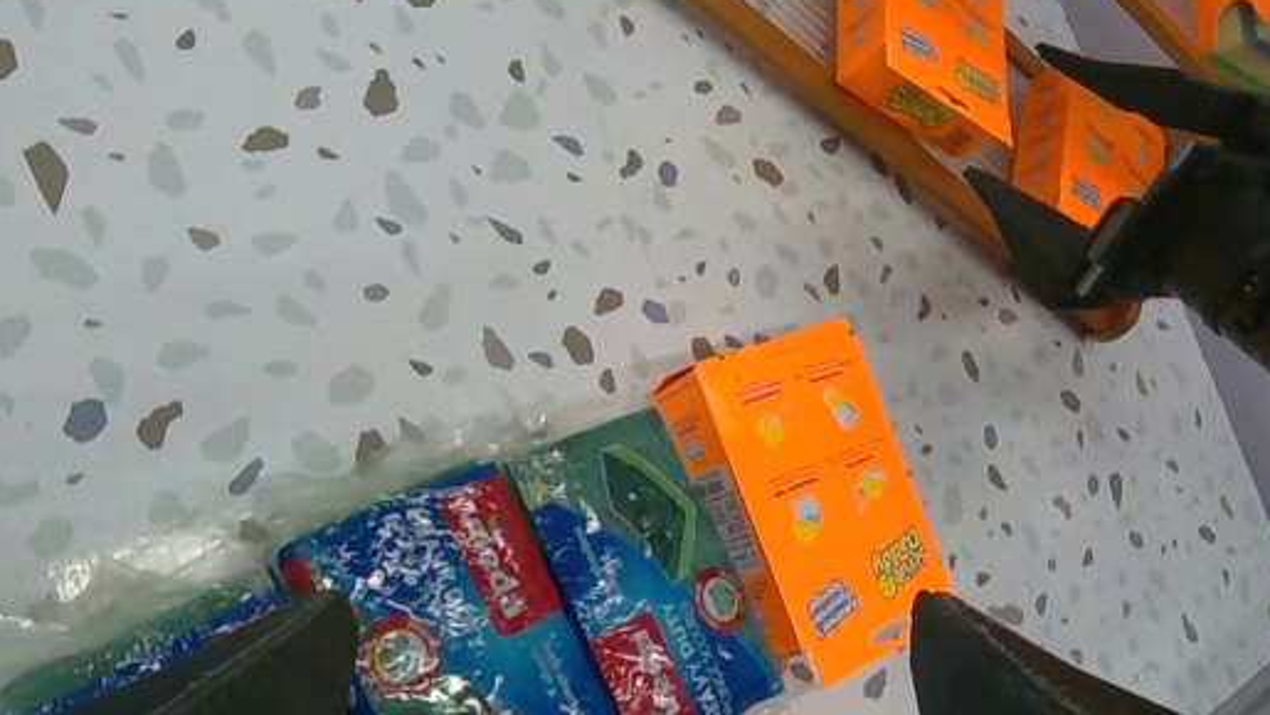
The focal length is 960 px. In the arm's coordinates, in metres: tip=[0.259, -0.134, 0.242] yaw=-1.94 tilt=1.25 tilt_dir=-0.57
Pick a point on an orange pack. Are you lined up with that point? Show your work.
Orange pack: at (778, 422)
Where the gripper would land if it went straight down: (304, 713)
Offset right in the picture ≈ 0.180 m
Offset up in the picture ≈ 0.132 m
Picture right, in the arm's axes = (cos(yaw), sin(yaw)) = (cos(-1.94), sin(-1.94)) = (-0.361, -0.933)
Picture up, in the arm's axes = (-sin(yaw), cos(yaw)) = (0.933, -0.361)
Move = offset right × picture right + offset up × picture up = 0.180 × (-0.361, -0.933) + 0.132 × (0.933, -0.361) = (0.058, -0.216) m
Goal = tip + move = (0.259, -0.134) + (0.058, -0.216) = (0.317, -0.350) m
Distance to move = √(0.058² + (-0.216)²) = 0.224 m
Lined up (within 0.02 m)? 0.224 ≥ 0.02, so no
